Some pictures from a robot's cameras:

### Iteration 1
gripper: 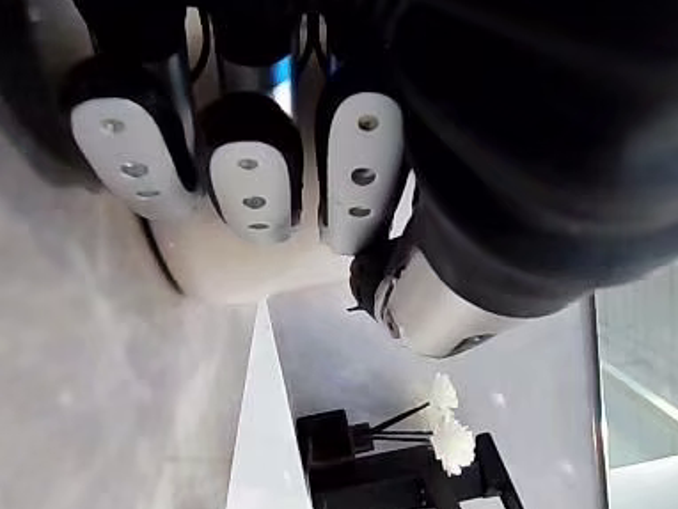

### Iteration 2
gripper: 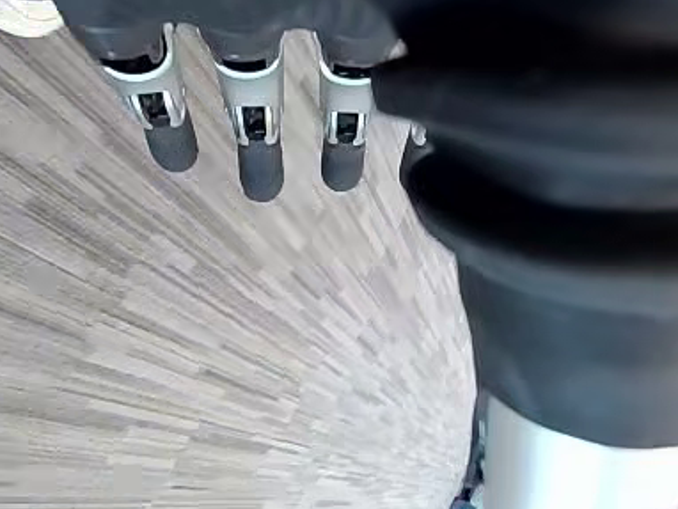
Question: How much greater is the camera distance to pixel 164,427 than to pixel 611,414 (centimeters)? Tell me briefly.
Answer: Looks like 106.6 cm.

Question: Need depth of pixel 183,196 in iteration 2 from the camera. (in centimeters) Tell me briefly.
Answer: 90.7 cm, roughly.

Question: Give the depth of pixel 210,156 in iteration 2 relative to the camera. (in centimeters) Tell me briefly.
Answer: Around 92.5 cm.

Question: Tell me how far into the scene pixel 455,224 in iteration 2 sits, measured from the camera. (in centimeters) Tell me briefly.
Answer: Somewhere near 6.7 cm.

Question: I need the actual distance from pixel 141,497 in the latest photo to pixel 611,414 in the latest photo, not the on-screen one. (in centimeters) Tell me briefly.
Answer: approx 130.2 cm

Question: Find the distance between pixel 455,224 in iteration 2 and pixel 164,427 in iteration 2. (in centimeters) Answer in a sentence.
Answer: They're about 120.2 cm apart.

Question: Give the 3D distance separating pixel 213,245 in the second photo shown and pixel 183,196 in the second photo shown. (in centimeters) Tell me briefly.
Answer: About 15.3 cm, straight-line.

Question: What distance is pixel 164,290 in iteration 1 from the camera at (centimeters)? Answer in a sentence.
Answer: The depth is 14.3 cm.

